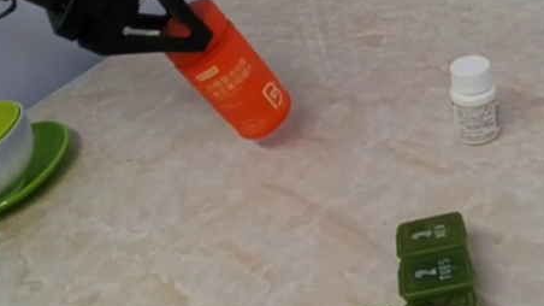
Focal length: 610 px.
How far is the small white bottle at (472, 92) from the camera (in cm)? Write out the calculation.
True size ≈ 6.4 cm
Edges: (470, 55), (476, 143)
Size in pixels = √((476 − 470)² + (143 − 55)²) = 88 px
Depth = focal length × true size ÷ size in pixels = 610 × 6.4 ÷ 88 = 44.4 cm
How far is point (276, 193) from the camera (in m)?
0.460
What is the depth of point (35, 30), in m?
0.707
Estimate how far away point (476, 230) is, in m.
0.387
